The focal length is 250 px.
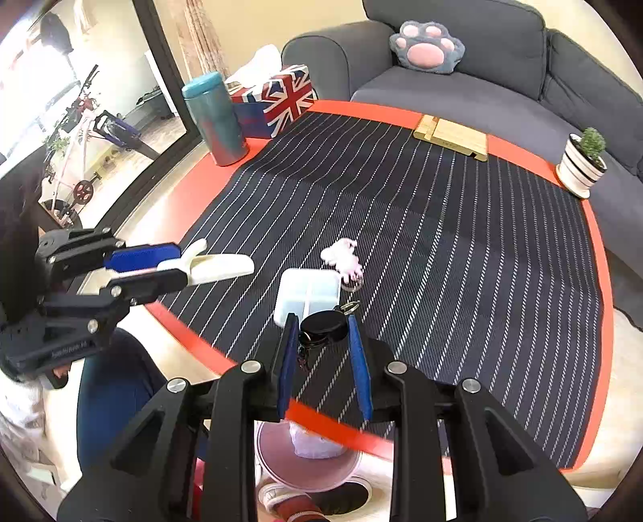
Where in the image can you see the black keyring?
(324, 327)

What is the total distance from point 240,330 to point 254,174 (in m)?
0.224

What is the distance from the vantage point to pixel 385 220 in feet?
0.874

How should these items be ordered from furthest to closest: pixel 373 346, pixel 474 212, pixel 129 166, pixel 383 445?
pixel 129 166
pixel 474 212
pixel 383 445
pixel 373 346

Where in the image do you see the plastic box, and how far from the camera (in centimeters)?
(308, 295), 21.8 centimeters

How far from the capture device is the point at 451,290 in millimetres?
218

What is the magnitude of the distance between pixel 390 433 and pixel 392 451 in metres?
0.017

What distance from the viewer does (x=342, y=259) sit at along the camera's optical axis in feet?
0.786

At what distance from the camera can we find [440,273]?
0.752 ft

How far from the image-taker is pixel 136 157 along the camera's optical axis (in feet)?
5.106

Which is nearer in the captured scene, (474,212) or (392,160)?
(474,212)

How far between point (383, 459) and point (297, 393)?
0.315 feet

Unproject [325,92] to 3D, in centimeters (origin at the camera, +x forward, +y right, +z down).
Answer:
(57.6, 1.1, -46.9)

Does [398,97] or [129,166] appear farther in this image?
[129,166]

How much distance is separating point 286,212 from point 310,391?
0.670 feet

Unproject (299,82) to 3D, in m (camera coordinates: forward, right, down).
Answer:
(0.391, -0.042, -0.346)

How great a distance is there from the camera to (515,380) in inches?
6.28

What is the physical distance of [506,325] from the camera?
0.620ft

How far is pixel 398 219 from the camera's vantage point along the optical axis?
0.862 feet
